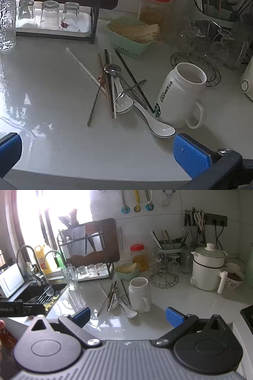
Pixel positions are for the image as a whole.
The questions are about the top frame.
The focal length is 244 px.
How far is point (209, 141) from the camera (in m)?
0.482
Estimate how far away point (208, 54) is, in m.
0.676
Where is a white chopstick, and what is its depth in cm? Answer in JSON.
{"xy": [83, 66], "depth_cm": 61.5}
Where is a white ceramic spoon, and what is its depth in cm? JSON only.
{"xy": [158, 125], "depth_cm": 48.7}
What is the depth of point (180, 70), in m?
0.474
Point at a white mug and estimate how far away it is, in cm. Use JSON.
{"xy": [182, 95], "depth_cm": 44.6}
